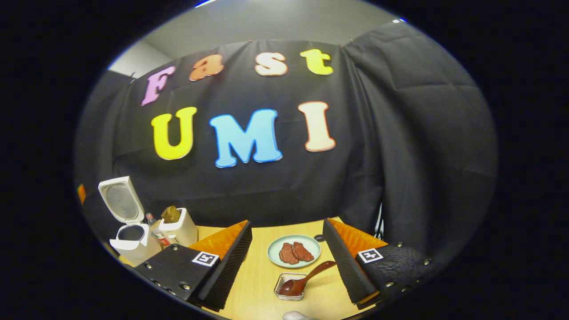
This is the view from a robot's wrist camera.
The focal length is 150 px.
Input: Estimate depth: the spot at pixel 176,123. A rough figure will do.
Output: roughly 60 centimetres
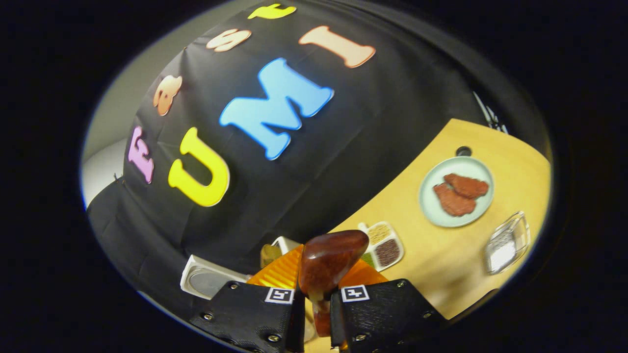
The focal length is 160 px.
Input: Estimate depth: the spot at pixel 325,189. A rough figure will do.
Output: roughly 59 centimetres
